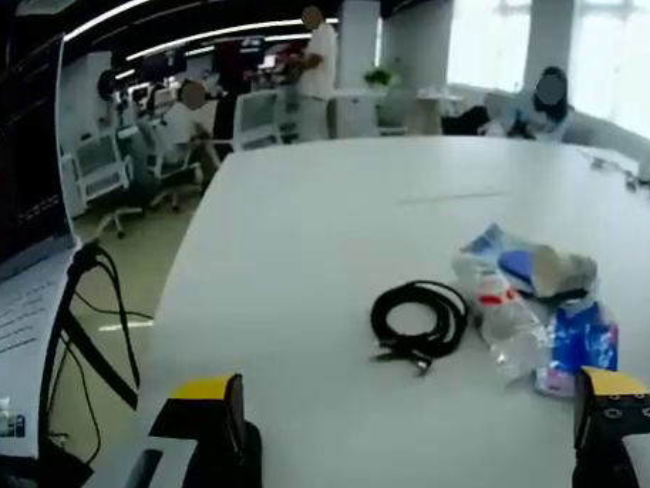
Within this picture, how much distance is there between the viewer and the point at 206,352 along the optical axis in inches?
12.75

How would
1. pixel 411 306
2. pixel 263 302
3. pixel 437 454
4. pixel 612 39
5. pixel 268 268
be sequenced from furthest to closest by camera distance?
pixel 612 39 → pixel 268 268 → pixel 263 302 → pixel 411 306 → pixel 437 454

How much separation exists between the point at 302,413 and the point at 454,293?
22.0 centimetres

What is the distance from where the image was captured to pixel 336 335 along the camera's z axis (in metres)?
0.332

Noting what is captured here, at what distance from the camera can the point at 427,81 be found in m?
4.313

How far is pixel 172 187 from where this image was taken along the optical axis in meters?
2.617

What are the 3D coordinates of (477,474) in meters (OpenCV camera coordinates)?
(0.111, 0.194, 0.172)

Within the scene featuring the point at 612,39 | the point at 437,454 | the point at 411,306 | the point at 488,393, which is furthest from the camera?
the point at 612,39

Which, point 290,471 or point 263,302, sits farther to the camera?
point 263,302

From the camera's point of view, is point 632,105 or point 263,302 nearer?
point 263,302

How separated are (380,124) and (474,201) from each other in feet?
7.013

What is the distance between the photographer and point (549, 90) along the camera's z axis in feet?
4.481

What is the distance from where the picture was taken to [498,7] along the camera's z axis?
2.437 m

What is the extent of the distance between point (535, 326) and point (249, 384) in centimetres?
30.3

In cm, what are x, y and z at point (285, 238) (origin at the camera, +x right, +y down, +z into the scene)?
(-7.0, -1.0, 52.3)

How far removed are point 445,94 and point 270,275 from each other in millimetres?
3501

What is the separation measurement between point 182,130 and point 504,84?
11.618 feet

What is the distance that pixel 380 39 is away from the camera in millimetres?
5030

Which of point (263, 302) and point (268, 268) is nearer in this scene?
point (263, 302)

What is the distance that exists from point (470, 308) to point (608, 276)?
291 millimetres

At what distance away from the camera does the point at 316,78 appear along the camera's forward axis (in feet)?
7.339

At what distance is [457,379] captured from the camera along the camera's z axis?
0.259 meters

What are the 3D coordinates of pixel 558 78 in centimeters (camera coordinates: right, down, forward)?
(140.8, -110.4, 128.6)
